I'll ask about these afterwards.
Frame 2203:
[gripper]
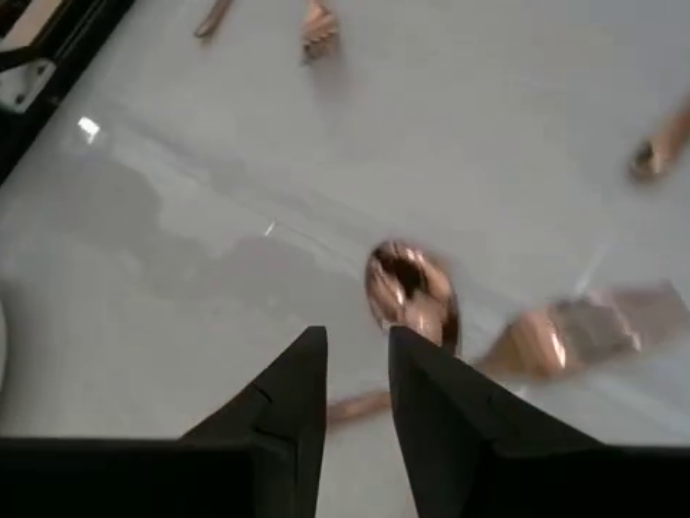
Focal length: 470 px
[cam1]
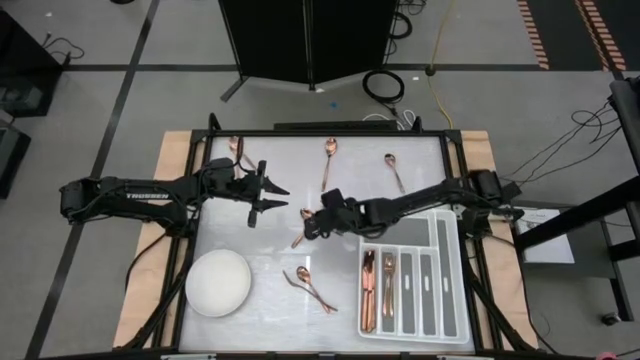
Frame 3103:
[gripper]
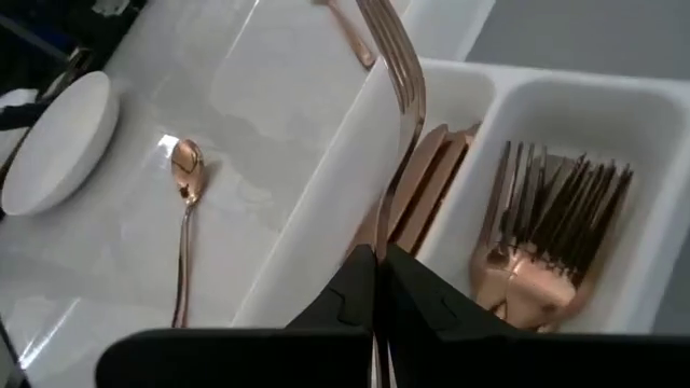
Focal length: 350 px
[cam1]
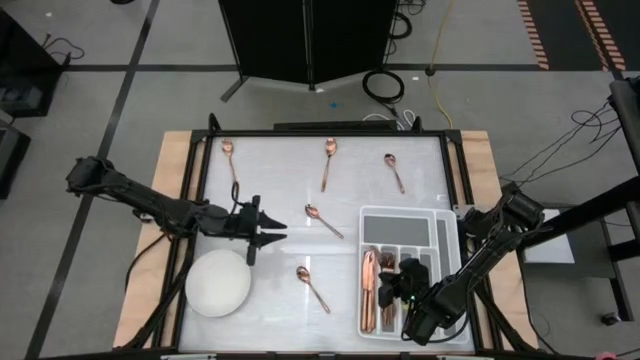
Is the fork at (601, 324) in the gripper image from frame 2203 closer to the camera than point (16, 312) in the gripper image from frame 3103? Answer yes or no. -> Yes
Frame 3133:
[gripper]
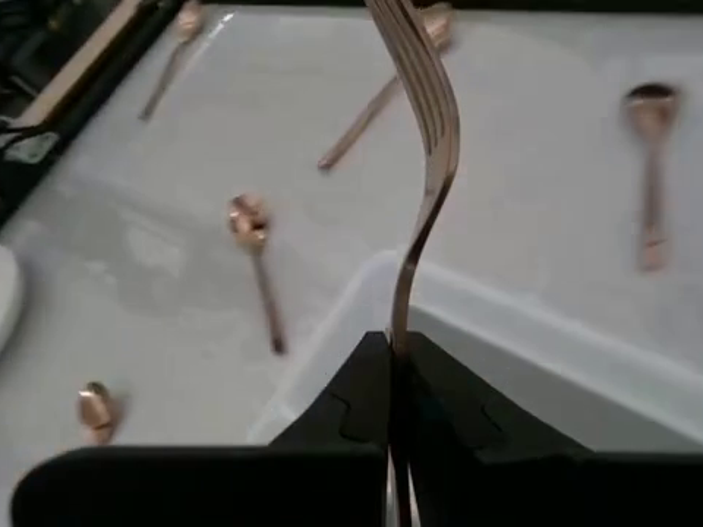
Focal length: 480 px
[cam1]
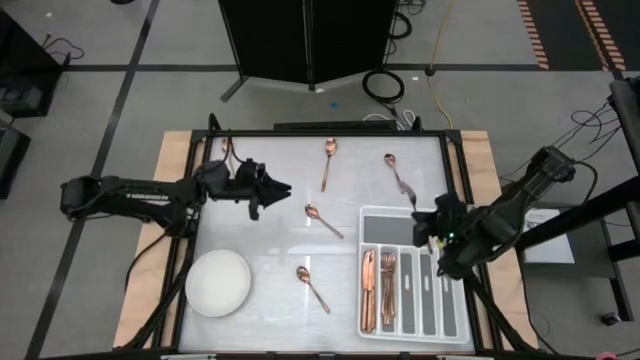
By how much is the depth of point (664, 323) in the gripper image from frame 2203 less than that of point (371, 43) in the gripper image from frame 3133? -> 13.2 inches
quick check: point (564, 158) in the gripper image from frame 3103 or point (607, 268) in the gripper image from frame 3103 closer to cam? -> Point (607, 268) in the gripper image from frame 3103
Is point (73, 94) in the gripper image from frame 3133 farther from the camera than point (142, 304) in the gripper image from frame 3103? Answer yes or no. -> Yes
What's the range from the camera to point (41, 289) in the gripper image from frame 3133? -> 20.2 inches
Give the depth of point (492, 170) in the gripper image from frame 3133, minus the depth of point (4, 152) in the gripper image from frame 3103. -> -5.1 inches
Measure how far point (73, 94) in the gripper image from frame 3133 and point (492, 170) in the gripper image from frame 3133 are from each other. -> 23.9 inches
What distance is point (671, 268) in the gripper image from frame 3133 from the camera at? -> 11.6 inches
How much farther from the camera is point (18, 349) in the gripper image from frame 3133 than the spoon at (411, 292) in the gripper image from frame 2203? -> 11.4 inches
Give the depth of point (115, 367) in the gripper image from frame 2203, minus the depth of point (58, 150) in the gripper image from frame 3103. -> -7.2 inches
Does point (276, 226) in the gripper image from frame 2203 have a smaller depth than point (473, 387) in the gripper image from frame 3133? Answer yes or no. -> No
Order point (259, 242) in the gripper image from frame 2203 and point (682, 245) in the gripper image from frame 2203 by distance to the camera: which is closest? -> Point (682, 245) in the gripper image from frame 2203
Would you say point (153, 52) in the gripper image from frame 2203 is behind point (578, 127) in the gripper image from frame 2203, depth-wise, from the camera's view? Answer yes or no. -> Yes
